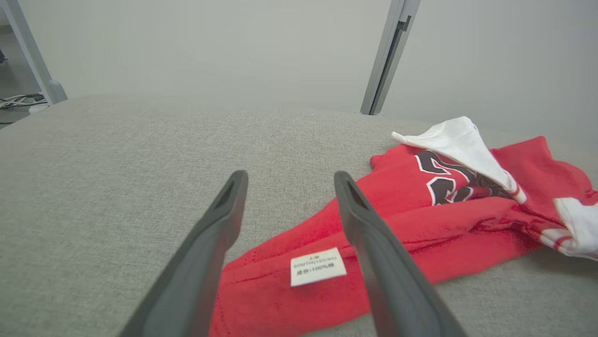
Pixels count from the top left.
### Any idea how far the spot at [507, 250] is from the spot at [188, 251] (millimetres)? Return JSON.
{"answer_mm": 227}

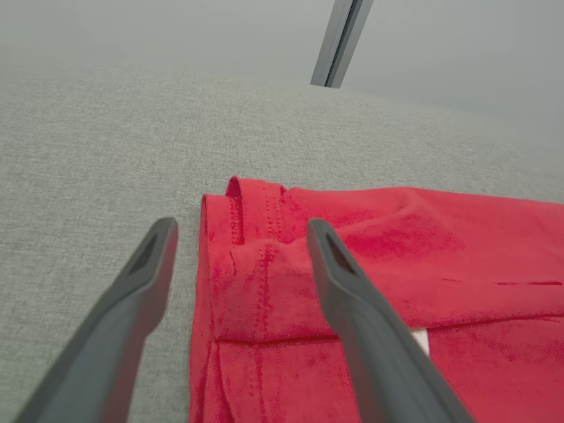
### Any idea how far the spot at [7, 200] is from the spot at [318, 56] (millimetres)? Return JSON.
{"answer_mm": 600}

